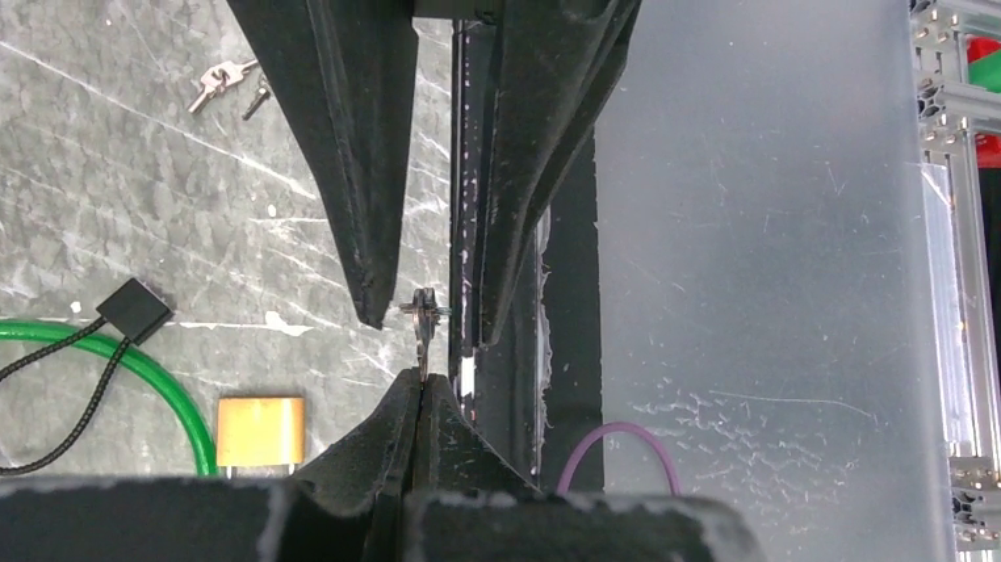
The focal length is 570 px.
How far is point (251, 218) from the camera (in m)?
0.407
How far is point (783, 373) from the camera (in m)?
0.512
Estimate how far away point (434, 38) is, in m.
0.459
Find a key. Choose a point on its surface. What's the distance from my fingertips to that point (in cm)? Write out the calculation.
Where the fingertips would meet: pixel (427, 385), depth ≈ 14.9 cm
Key: pixel (213, 82), depth ≈ 40.6 cm
Ahead = object depth − fingertip depth = 40.6 − 14.9 = 25.7 cm
Right of the fingertips ≈ -16.5 cm
Down from the fingertips ≈ -18.8 cm
Distance = √(ahead² + right² + down²) = √(25.7² + (-16.5)² + (-18.8)²) = 35.9 cm
